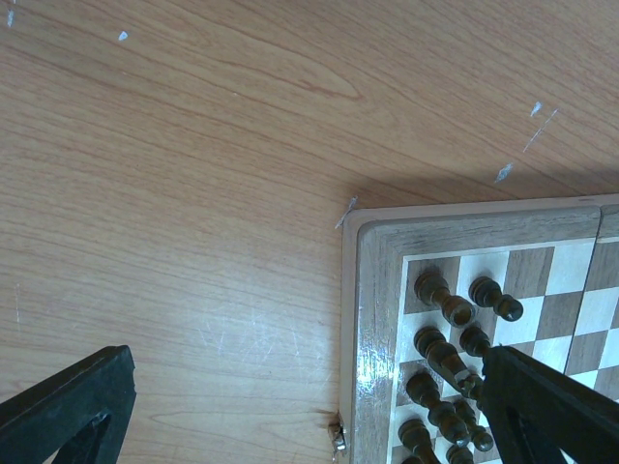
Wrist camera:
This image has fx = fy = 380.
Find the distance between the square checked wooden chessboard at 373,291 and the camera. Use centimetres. Approximately 19.1 centimetres.
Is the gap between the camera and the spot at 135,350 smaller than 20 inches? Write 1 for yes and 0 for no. 1
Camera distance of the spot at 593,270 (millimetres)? Approximately 221 millimetres.
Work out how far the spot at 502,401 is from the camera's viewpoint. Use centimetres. Approximately 8.6 centimetres.
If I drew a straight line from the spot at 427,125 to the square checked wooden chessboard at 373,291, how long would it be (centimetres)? Approximately 9.1 centimetres.
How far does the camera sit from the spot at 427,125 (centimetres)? Approximately 19.8 centimetres.
